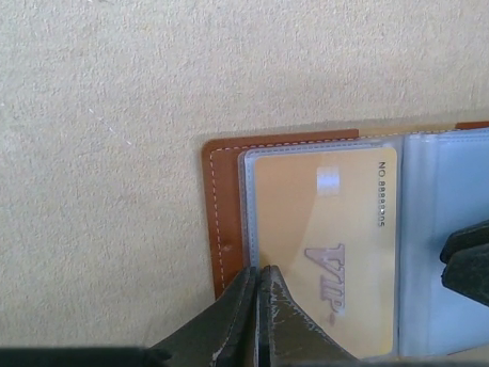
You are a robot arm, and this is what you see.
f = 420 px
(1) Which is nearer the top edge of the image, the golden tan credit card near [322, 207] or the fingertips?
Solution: The golden tan credit card near [322, 207]
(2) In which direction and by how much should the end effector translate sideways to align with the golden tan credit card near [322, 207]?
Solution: Right: 23 mm
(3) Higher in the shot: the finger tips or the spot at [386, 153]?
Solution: The spot at [386, 153]
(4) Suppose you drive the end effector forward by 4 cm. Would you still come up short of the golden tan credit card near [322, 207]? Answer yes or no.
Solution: No
